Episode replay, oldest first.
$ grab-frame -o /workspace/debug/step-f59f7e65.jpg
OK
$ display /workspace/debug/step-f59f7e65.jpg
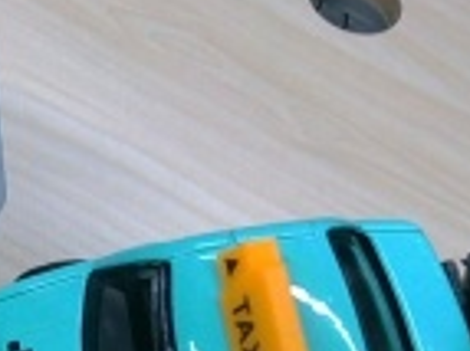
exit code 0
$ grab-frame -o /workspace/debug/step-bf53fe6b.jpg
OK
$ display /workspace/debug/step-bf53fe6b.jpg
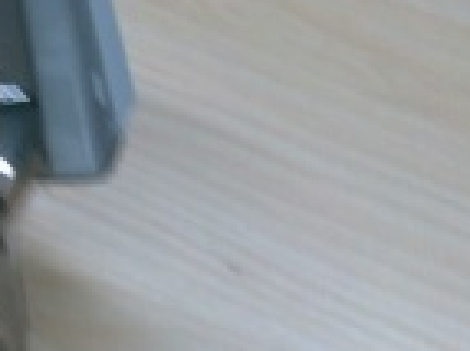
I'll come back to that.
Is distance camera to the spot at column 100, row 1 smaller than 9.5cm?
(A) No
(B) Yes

A

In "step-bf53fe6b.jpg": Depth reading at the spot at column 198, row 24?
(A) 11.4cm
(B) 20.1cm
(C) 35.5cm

C

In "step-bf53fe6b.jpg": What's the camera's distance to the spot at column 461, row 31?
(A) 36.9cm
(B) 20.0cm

A

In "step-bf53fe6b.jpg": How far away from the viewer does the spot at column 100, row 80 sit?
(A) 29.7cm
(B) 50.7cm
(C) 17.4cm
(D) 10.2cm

C

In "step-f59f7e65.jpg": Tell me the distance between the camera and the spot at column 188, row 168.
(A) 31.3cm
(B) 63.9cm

A

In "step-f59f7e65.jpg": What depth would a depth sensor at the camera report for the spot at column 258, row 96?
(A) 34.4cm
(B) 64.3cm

A

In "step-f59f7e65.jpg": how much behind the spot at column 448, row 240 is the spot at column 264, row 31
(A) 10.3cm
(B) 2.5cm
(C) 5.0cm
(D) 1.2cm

C

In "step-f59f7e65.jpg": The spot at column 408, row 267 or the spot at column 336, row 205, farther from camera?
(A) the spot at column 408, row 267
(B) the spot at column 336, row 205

B

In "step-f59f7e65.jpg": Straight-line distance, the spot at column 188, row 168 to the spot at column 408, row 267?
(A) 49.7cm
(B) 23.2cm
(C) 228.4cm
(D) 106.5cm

B

